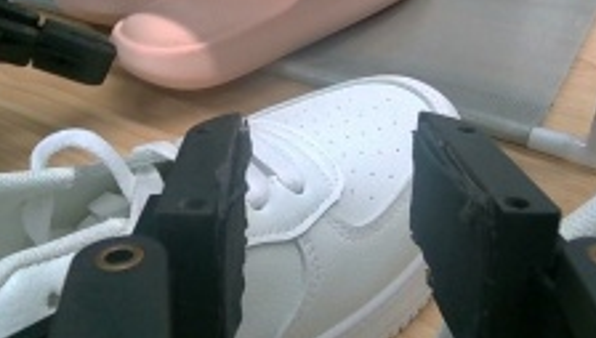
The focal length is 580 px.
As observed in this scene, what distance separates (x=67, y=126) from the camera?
1.102 feet

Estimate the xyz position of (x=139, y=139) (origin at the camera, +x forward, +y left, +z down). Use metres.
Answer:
(0.320, 0.088, -0.017)

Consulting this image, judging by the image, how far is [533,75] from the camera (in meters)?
0.32

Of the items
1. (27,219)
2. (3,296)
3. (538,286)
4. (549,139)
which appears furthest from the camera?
(549,139)

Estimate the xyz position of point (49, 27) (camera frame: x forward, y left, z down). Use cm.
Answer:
(29.5, 13.1, -7.4)

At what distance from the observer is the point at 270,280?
0.17 metres

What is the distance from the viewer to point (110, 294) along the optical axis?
0.07 metres

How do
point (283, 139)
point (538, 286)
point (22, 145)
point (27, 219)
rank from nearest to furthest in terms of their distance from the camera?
1. point (538, 286)
2. point (27, 219)
3. point (283, 139)
4. point (22, 145)

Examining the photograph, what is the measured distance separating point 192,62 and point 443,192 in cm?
24.7

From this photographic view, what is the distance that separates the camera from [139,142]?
31.7cm

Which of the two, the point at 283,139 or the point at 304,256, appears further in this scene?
the point at 283,139

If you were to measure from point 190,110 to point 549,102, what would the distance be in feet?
0.64

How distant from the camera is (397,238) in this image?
0.19 m

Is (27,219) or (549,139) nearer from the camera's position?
(27,219)

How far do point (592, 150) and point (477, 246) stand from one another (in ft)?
0.69

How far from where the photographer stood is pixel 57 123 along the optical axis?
340mm

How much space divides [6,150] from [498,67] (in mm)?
283

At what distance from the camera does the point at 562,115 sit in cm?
29.3

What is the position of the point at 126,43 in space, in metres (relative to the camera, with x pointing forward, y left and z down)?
(0.325, 0.099, -0.072)

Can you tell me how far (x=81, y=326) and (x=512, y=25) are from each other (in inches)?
13.61

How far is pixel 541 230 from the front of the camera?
0.07 m

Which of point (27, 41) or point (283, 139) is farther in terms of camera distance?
point (27, 41)

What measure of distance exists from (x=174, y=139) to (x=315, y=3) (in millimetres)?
114
